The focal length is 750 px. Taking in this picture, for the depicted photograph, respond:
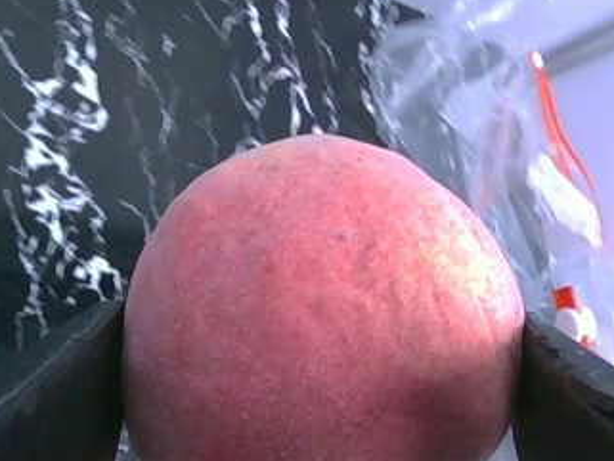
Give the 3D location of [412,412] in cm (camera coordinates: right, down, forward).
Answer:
(1.7, 2.9, 11.9)

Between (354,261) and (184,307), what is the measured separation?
1.11 inches

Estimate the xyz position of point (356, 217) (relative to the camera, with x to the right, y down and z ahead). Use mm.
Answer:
(8, -2, 121)

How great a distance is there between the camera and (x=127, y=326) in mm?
129

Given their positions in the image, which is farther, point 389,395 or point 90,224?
point 90,224

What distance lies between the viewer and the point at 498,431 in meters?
0.130

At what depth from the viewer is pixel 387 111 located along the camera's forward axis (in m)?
0.745

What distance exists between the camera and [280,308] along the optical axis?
0.116 m

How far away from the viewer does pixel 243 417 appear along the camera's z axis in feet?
0.377

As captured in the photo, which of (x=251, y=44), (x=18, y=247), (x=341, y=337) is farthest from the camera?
(x=251, y=44)

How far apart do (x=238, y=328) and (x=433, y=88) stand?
2.288 feet

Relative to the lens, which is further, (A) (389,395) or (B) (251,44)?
(B) (251,44)

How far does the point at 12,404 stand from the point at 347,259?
5.3cm

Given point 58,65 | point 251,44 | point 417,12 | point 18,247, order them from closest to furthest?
1. point 18,247
2. point 58,65
3. point 251,44
4. point 417,12

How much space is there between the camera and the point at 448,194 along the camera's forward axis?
0.448 feet

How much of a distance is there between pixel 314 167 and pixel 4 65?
430 mm

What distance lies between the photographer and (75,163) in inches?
20.14

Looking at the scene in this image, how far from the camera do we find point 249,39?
649 mm

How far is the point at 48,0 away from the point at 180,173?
152mm

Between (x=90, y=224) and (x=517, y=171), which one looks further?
(x=517, y=171)

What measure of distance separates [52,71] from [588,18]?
0.662m

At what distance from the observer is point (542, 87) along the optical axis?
874 mm

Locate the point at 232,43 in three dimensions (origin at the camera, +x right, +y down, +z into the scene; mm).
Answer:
(-63, -159, 636)
